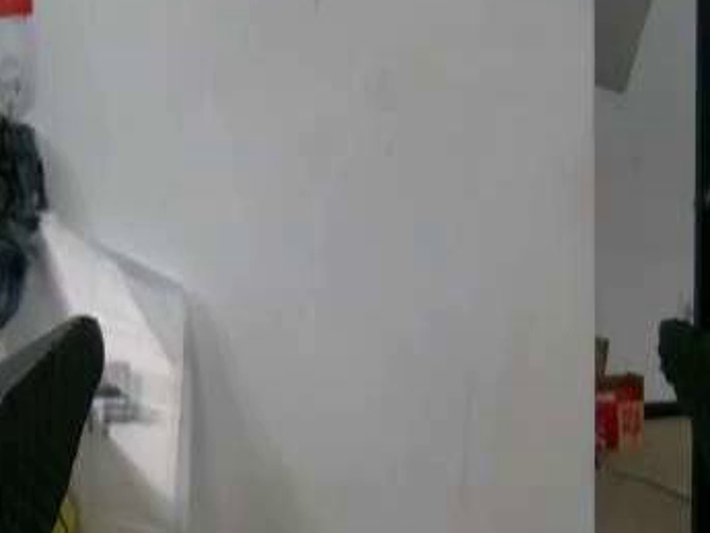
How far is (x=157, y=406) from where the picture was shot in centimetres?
50.9

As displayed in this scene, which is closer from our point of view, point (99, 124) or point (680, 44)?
point (99, 124)

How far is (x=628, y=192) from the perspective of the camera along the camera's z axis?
251.3cm

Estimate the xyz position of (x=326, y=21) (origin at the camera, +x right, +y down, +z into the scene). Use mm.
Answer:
(-26, -159, 592)

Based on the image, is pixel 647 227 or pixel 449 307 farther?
pixel 647 227

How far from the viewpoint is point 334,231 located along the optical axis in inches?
23.22

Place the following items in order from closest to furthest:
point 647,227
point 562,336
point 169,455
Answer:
point 169,455, point 562,336, point 647,227

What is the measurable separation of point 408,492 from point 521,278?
17.7cm

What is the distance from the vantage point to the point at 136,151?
1.861 feet

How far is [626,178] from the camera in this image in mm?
2514

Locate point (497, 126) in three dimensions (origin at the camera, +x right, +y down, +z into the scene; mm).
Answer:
(125, -93, 612)

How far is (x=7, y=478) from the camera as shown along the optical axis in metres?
0.085

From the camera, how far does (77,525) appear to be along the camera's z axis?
20.69 inches

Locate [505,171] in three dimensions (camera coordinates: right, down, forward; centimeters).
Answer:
(13.3, -6.3, 61.3)

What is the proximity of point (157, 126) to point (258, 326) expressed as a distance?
0.155 m

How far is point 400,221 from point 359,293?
0.060m

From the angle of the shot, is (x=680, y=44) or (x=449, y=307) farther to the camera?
(x=680, y=44)

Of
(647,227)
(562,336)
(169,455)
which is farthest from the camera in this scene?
(647,227)

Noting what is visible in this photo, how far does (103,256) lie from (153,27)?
0.154 metres

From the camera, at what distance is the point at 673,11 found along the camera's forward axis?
2.547 m

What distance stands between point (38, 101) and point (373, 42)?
291 mm

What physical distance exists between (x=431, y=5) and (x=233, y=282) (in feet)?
0.828

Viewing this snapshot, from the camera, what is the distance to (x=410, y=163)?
0.600 metres
